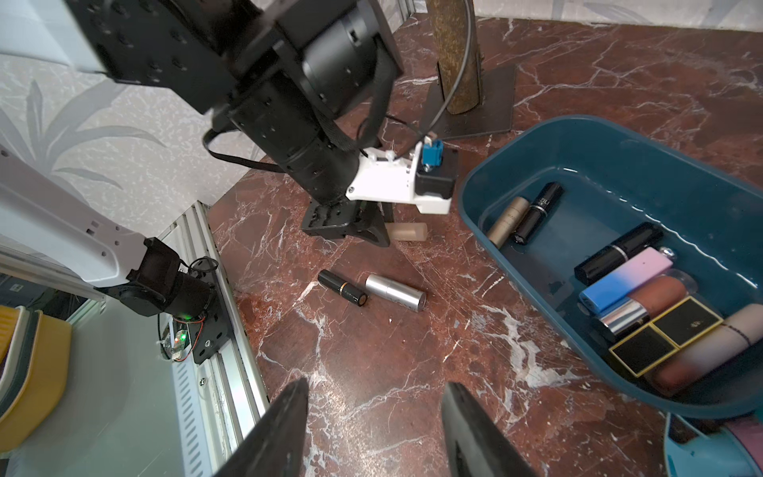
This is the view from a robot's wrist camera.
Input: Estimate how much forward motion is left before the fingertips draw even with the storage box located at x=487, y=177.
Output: 24.8 cm
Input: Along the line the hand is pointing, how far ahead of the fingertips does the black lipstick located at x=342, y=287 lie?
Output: 22.9 cm
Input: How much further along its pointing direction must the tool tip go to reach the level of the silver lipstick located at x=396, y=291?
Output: 20.0 cm
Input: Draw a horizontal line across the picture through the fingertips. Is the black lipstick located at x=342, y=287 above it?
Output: Yes
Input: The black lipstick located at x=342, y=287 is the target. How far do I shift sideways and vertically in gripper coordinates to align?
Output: Left by 4.2 cm, then down by 12.4 cm
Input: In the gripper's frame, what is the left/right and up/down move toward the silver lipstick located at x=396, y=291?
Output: Right by 2.6 cm, then down by 10.7 cm
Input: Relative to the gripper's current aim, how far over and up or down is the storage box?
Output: Right by 13.1 cm, then up by 1.0 cm
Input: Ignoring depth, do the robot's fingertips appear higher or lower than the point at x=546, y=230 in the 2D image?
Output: Lower
